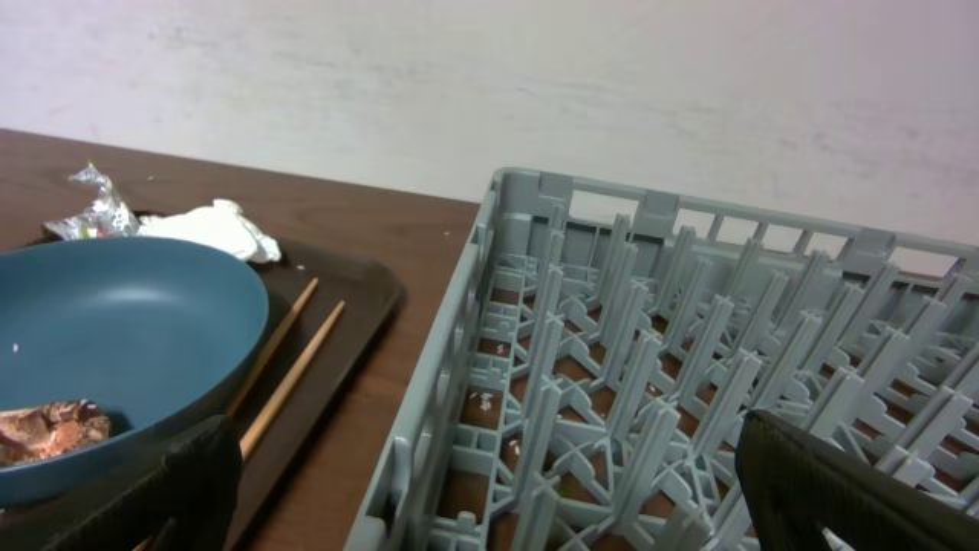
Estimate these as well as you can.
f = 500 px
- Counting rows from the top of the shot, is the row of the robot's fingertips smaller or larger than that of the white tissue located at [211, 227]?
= larger
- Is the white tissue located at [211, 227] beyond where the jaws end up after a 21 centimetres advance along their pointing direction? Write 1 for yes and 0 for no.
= 1
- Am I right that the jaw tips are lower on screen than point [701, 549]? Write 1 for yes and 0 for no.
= 0
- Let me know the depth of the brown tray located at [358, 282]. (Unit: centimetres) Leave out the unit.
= 43.3
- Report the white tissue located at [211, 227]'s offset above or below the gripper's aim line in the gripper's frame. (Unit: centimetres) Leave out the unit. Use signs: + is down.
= +6.8
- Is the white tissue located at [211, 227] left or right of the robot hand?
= left
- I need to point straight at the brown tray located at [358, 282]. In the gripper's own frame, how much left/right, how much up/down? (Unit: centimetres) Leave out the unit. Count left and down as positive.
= (+11.2, +11.6)
